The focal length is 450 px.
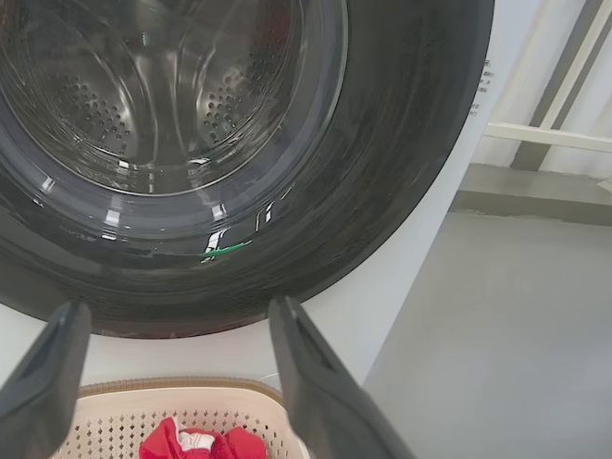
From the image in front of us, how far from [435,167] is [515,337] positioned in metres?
0.776

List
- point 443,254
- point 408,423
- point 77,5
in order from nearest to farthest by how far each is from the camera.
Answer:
1. point 77,5
2. point 408,423
3. point 443,254

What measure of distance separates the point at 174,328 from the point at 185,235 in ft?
0.319

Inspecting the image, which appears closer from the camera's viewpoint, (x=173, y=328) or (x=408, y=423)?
(x=173, y=328)

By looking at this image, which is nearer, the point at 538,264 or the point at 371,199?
the point at 371,199

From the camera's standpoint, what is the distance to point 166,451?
45.4 centimetres

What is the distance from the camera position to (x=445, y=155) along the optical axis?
419 millimetres

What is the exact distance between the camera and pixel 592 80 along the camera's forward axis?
1459 mm

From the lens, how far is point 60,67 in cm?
35.2

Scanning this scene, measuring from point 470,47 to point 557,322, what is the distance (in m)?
0.993

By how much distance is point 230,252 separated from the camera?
0.448 meters

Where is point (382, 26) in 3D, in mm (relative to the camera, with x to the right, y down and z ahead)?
(57, -156, 378)

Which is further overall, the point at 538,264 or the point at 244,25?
the point at 538,264

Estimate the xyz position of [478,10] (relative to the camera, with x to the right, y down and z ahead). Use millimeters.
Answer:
(117, -153, 356)

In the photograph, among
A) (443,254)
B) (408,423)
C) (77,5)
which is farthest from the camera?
(443,254)

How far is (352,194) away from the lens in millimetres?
441

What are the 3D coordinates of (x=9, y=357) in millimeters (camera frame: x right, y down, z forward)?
(-313, 137, 414)

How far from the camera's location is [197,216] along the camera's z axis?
1.450 feet

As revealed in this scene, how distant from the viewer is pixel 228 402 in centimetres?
51.2

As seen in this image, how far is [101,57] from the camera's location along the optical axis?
0.358m

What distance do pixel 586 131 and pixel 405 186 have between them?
1.342 meters

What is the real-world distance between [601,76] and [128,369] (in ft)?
4.959

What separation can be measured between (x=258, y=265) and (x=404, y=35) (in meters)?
0.231
